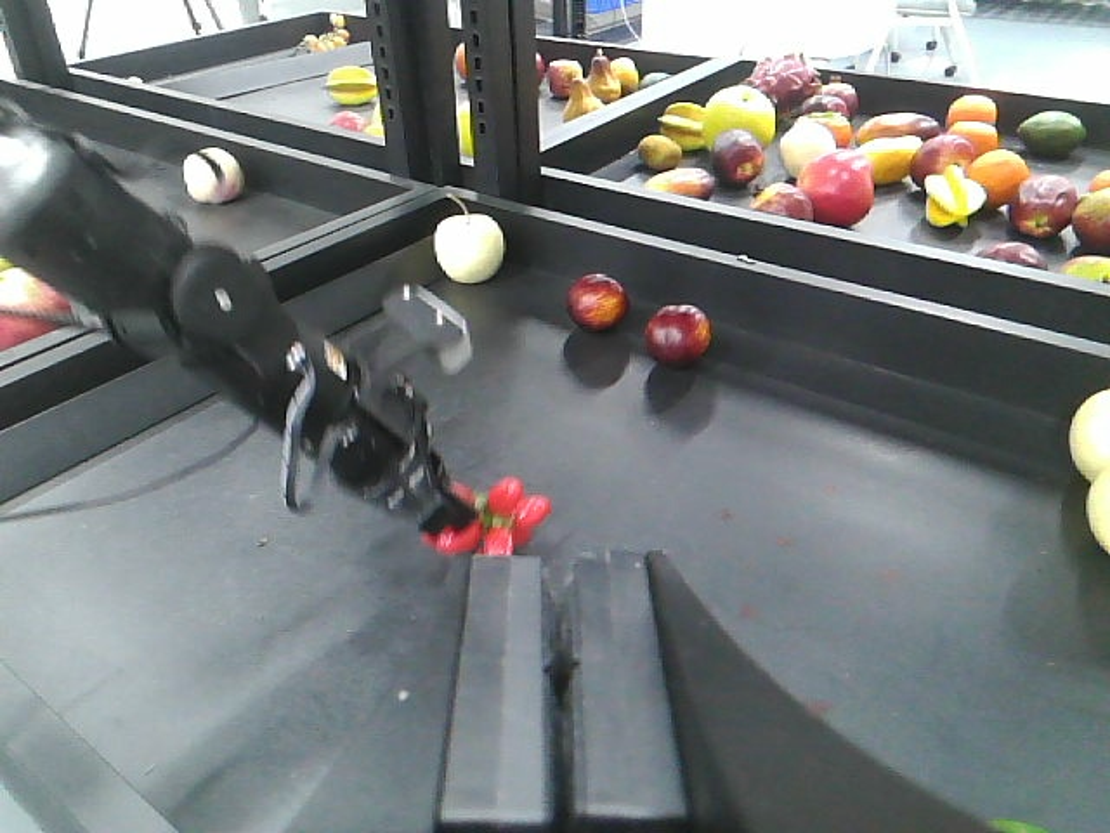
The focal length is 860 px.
(1) Looking at the picture, what's the actual width of the glossy red fruit at (680, 330), in centimeters?
Solution: 6.0
